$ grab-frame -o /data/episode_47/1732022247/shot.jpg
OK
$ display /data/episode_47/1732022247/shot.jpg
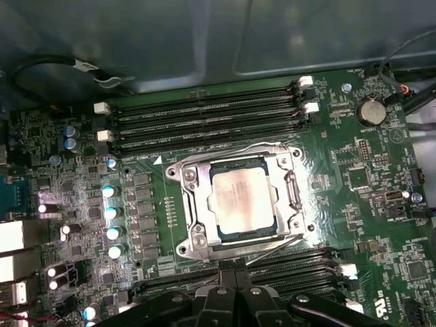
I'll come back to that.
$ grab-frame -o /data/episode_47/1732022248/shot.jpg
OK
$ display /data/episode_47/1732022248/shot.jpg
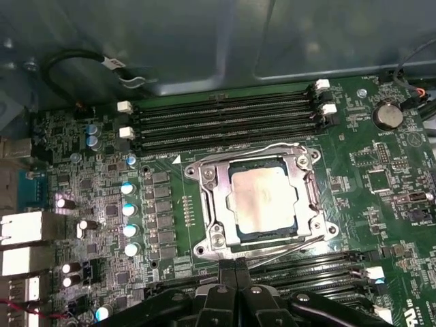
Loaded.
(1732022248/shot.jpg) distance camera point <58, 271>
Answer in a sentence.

Point <58, 271> appears at a camera distance of 17.6 cm.

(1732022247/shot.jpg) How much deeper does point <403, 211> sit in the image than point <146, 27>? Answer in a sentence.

The distance from the camera to point <403, 211> exceeds that to point <146, 27> by 5.9 cm.

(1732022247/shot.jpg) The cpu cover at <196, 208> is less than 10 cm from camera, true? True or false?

false

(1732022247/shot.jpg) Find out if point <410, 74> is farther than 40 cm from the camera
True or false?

false

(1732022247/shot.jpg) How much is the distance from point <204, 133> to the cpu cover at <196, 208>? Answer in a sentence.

A string stretched from point <204, 133> to the cpu cover at <196, 208> would measure 5.5 cm.

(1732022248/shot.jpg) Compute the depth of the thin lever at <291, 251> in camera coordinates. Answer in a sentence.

The range from the camera to the thin lever at <291, 251> is 18.4 cm.

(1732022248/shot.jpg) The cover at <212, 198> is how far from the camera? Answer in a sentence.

The cover at <212, 198> appears at a camera distance of 18.9 cm.

